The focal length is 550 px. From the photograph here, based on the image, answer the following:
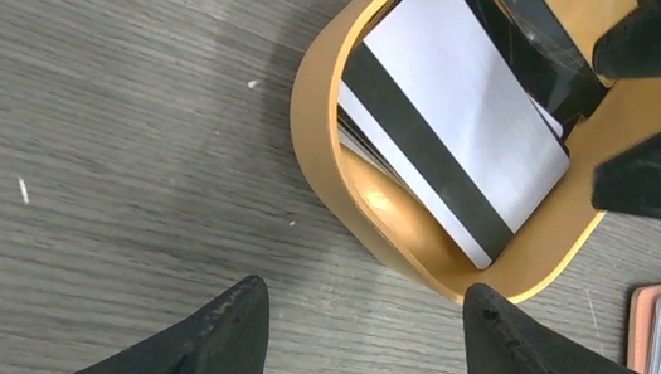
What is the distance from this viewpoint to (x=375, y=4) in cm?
14.2

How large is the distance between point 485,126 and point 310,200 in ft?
0.206

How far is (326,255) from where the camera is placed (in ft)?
0.604

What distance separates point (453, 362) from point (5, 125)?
16.8 cm

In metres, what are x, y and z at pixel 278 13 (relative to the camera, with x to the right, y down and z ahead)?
(-0.015, -0.053, 0.173)

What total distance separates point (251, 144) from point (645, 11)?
0.127 m

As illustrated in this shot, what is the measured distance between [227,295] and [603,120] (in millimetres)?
157

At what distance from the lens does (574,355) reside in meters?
0.085

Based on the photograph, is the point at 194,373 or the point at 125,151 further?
the point at 125,151

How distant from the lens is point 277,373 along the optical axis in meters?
0.180

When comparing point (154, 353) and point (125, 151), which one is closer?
point (154, 353)

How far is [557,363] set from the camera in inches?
3.19

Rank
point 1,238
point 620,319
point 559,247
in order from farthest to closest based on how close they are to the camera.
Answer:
1. point 620,319
2. point 559,247
3. point 1,238

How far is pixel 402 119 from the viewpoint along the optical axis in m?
0.167

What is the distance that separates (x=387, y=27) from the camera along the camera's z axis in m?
0.163

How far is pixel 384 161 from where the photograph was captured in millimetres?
169

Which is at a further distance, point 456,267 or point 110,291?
point 456,267

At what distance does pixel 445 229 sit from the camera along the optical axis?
16.9cm

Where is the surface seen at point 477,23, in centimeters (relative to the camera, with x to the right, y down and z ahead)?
(4.7, -5.2, 17.4)

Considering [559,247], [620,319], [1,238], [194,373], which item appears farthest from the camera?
[620,319]

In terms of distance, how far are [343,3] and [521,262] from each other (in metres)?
0.103

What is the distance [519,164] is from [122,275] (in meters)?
0.132

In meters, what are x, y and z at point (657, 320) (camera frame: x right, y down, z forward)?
(0.152, 0.062, 0.236)
